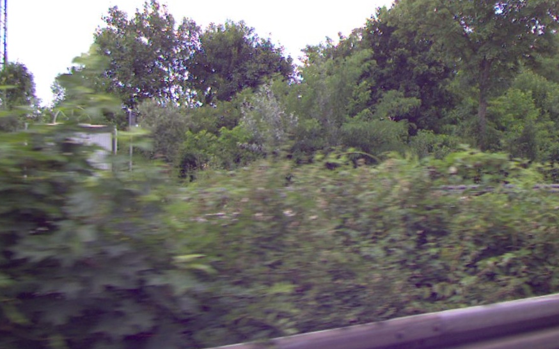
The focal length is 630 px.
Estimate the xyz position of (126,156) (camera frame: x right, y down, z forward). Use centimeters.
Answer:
(-53, -6, 223)

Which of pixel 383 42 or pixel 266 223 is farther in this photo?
pixel 383 42

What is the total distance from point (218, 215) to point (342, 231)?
67 centimetres

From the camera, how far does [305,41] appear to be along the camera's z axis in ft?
159

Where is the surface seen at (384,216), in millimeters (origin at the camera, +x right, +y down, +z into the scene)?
(600, 228, 3588)

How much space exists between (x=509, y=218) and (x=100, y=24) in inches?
1680

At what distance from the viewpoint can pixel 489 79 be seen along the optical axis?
26271 millimetres

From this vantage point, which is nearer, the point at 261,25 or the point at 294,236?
the point at 294,236

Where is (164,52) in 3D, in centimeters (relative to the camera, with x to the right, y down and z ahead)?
(-781, -796, 4280)

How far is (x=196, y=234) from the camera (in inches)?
115

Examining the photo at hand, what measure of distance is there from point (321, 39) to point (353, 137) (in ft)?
82.5

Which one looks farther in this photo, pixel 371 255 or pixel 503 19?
pixel 503 19

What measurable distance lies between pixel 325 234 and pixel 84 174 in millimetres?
1150

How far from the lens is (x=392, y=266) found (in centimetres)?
321

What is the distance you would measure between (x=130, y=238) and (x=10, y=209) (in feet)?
1.53

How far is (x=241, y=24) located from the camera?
1688 inches

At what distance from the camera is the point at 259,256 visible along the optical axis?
10.4 ft

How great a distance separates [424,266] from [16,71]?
42.0m

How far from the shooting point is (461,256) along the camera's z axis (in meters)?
3.58

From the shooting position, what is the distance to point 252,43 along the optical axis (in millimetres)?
43105

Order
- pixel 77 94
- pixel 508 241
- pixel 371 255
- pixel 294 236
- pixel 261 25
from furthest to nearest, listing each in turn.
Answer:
1. pixel 261 25
2. pixel 508 241
3. pixel 294 236
4. pixel 371 255
5. pixel 77 94

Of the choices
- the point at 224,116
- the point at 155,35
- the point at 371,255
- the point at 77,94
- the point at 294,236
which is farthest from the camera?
the point at 155,35

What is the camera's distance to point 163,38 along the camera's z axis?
4262 cm
